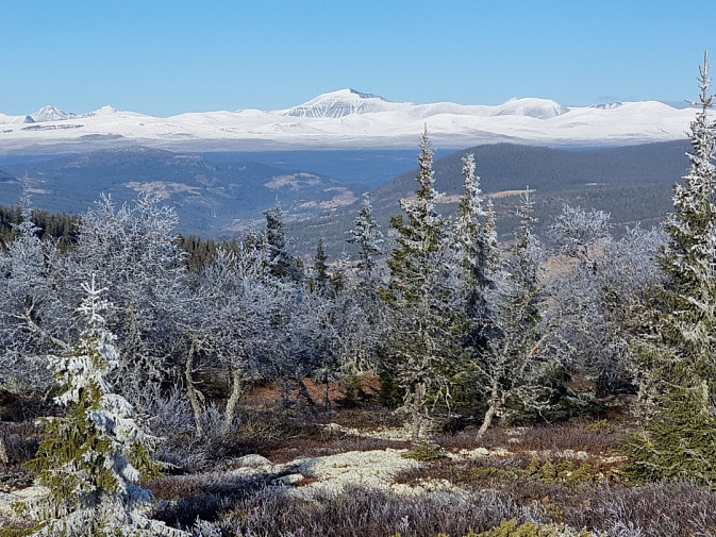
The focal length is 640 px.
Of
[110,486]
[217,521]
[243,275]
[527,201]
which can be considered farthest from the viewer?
[527,201]

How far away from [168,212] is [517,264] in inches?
541

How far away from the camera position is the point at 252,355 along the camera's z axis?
2311cm

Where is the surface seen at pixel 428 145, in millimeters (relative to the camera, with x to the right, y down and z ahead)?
(2820, -5043, 26690)

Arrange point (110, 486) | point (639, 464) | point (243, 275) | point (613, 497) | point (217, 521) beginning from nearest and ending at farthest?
point (110, 486) → point (217, 521) → point (613, 497) → point (639, 464) → point (243, 275)

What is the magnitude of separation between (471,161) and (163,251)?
56.0 feet

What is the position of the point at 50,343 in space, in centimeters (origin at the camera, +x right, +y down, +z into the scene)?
(-1032, 255, 2072)

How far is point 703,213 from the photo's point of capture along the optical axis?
1493 centimetres

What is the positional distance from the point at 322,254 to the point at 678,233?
178ft

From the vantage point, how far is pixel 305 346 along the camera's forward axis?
35.0m

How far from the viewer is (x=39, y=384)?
19944 millimetres

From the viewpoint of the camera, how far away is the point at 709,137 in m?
15.7

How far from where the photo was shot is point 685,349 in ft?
50.3

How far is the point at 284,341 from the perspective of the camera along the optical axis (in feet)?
82.5

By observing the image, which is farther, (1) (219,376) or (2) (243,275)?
(1) (219,376)

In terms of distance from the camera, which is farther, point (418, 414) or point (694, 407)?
point (418, 414)

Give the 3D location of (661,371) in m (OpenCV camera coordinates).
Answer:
(7.24, 2.48, 16.30)

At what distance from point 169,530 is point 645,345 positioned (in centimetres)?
1498

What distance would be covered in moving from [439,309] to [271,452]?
10036mm

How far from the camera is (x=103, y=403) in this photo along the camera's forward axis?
5.79m

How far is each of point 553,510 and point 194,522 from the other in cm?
520

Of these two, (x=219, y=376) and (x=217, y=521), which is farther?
(x=219, y=376)

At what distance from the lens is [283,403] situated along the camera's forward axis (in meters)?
34.8
